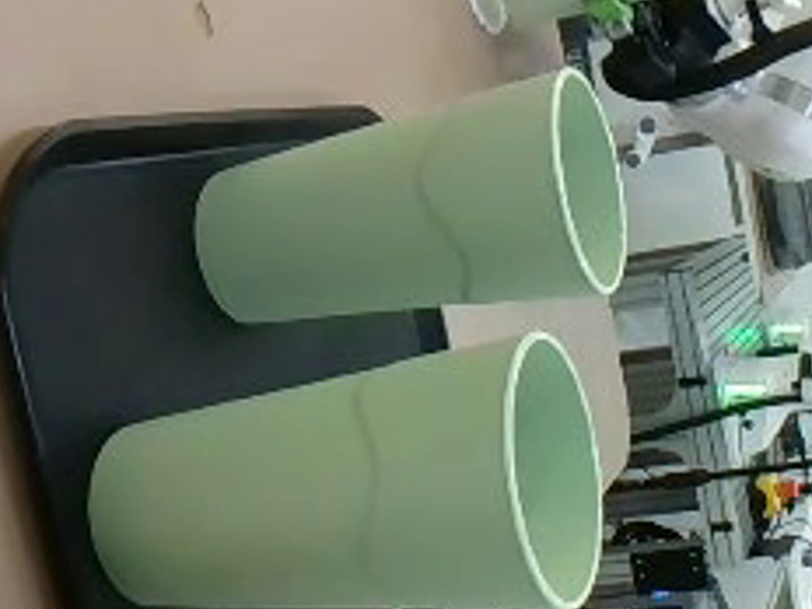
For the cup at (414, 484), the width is 0.070 m.
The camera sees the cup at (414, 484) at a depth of 0.353 m.
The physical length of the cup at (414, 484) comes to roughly 0.168 m.
